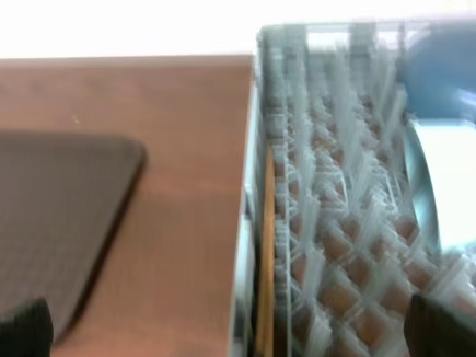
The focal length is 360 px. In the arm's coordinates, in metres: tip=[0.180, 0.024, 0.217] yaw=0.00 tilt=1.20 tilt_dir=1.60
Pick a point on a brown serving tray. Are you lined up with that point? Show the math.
Brown serving tray: at (1, 202)
Spot straight below the gripper: below the image
Error right in the image ≈ -0.300 m
Error up in the image ≈ 0.258 m
Image right, in the arm's axes = (cos(yaw), sin(yaw)) = (cos(0.00), sin(0.00)) = (1.000, 0.000)
Image up, in the arm's axes = (-sin(yaw), cos(yaw)) = (0.000, 1.000)
Move = error right × image right + error up × image up = -0.300 × (1.000, 0.000) + 0.258 × (0.000, 1.000) = (-0.300, 0.258) m
Target = tip + move = (0.180, 0.024) + (-0.300, 0.258) = (-0.120, 0.282) m
Length of the move = √((-0.300)² + 0.258²) = 0.396 m
Lined up (within 0.02 m)? 0.396 ≥ 0.02, so no
